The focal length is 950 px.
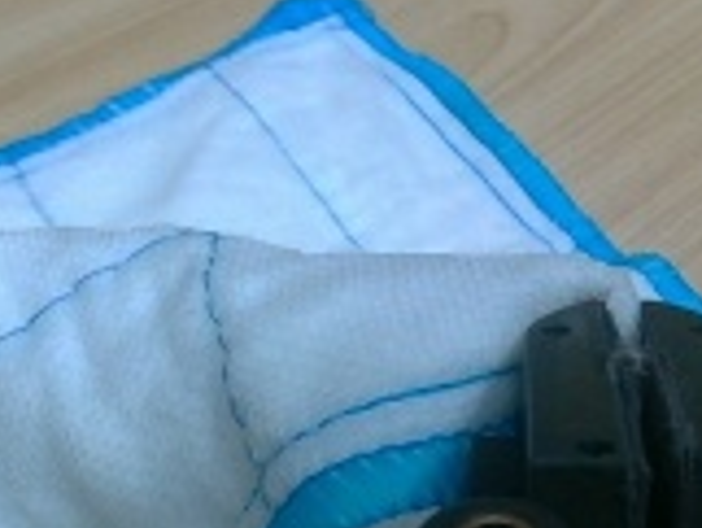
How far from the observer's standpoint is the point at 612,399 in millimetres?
86

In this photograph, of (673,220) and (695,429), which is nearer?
(695,429)

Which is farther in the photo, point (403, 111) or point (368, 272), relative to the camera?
point (403, 111)

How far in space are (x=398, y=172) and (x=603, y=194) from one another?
1.80 inches

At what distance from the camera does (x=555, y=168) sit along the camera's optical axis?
213 millimetres

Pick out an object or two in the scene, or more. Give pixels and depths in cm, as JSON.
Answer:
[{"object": "cloth", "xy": [50, 421], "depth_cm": 14.5}]

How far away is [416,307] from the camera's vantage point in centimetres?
11.3

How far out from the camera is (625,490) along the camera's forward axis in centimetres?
7.5

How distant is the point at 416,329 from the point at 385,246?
0.281ft

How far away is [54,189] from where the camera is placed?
20.5cm

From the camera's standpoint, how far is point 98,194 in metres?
0.20

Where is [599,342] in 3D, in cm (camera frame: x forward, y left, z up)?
(9.8, -2.6, -0.8)

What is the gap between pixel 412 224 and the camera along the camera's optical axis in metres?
0.20

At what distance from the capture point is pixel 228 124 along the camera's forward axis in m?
0.21

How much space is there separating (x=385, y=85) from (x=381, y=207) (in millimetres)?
37

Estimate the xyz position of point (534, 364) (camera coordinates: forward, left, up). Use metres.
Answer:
(0.094, -0.019, -0.010)

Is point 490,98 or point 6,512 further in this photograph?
point 490,98

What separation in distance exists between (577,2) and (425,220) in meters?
0.09
